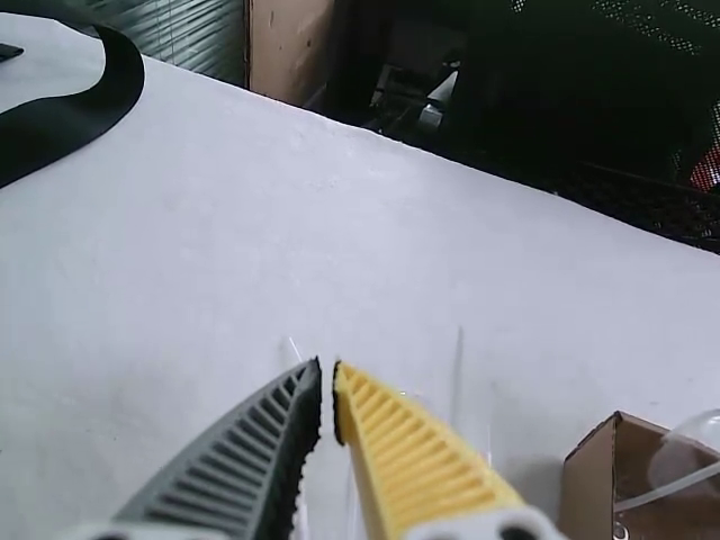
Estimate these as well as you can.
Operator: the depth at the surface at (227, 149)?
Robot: 401 millimetres
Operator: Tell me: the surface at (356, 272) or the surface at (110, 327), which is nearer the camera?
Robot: the surface at (110, 327)
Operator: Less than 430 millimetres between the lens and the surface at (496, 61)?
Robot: no
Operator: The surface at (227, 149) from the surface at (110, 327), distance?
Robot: 184 millimetres
